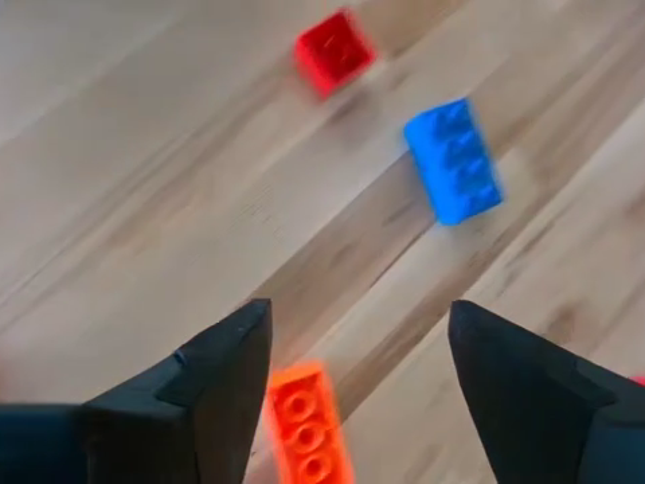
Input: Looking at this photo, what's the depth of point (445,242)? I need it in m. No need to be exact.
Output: Its depth is about 0.26m.
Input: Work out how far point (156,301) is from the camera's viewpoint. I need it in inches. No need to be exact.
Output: Its depth is about 9in.
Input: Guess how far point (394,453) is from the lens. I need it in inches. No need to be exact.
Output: Around 9in.
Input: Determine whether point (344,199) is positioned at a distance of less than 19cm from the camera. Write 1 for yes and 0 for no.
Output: 0
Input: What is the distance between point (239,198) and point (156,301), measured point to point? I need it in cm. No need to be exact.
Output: Best guess: 7cm.
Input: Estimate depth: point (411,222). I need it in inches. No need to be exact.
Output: 10in, roughly.
